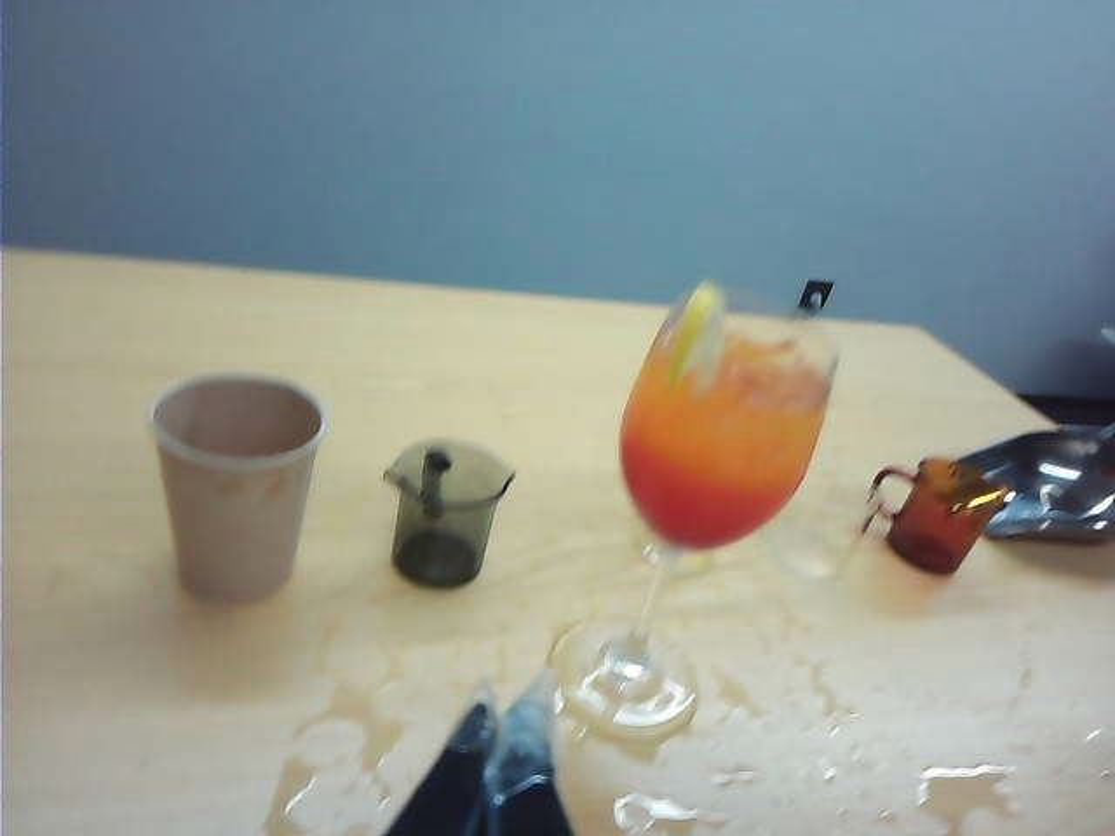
Input: To tow the beige paper cup closer to the centre of the photo, which side of it should the rope be tied to, right or left?
(A) right
(B) left
Output: A
Input: Is more or less of the beige paper cup found on the photo's right half than on its left half?
(A) less
(B) more
Output: A
